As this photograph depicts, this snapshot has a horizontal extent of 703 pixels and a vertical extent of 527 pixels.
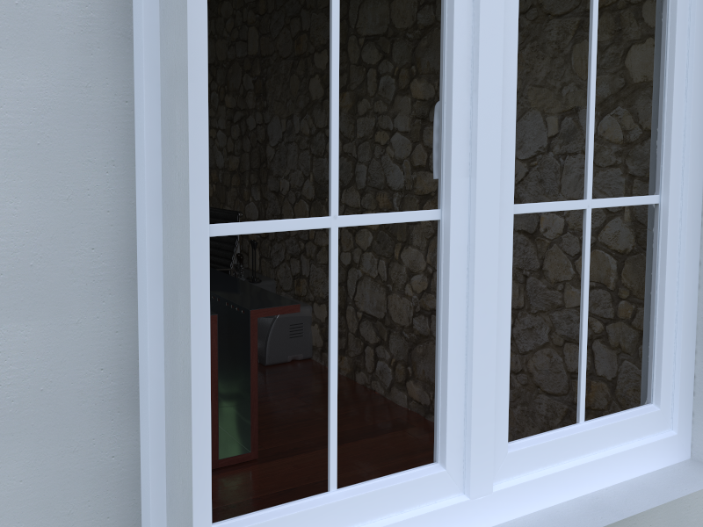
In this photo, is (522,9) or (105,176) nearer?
(105,176)

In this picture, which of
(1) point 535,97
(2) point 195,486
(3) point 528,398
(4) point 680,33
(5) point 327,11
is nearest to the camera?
(2) point 195,486

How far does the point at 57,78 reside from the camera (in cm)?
130

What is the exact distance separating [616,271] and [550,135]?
0.66m

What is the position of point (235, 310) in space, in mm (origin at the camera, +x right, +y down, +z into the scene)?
(-568, 227, 3803)

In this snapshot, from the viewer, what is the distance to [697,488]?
2063 millimetres

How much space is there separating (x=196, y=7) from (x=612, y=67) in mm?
2266

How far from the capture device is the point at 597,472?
2.03 meters

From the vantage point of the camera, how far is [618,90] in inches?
122

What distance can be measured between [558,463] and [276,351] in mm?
3424

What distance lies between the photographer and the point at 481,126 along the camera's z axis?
65.4 inches

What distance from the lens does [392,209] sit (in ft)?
14.7

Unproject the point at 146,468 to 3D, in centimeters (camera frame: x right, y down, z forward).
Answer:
(-36, 36, 139)

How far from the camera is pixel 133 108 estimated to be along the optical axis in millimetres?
1383

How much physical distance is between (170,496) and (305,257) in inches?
158

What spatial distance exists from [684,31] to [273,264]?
4.08 m

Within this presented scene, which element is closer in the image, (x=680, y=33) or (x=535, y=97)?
(x=680, y=33)

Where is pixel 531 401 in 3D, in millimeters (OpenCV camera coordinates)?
(823, 630, 3689)

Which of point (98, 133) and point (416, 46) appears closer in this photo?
point (98, 133)

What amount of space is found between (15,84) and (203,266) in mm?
444

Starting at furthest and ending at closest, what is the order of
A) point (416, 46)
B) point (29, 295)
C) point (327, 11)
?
1. point (327, 11)
2. point (416, 46)
3. point (29, 295)

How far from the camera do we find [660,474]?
2.14 meters

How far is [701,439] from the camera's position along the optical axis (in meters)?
2.21
